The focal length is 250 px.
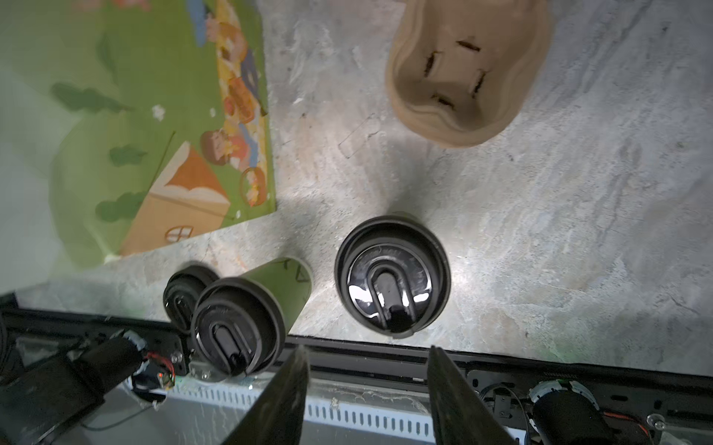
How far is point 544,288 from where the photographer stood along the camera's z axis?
275 millimetres

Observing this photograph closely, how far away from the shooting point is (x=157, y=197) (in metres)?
0.181

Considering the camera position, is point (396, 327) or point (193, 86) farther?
point (193, 86)

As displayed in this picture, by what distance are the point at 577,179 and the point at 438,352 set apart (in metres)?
0.259

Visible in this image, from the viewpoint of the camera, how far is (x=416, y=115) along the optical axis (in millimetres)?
198

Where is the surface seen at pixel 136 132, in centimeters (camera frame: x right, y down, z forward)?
(-15.2, -5.4, 16.7)

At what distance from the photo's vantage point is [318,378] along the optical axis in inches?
13.71

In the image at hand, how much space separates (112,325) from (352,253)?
1.522ft

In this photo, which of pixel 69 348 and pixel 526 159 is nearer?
pixel 526 159

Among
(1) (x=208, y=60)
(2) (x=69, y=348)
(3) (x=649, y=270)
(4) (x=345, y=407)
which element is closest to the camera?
(1) (x=208, y=60)

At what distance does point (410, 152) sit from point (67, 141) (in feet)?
0.843

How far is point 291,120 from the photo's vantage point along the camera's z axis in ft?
0.973

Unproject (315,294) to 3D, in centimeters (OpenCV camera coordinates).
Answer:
(-6.2, 9.2, 33.0)

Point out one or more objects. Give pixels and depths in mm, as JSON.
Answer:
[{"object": "brown pulp cup carrier", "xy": [462, 77], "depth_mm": 223}]

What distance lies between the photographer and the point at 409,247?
0.566 ft

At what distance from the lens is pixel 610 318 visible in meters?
0.268

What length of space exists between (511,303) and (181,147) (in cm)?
35.5

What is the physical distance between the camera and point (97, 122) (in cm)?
14.7
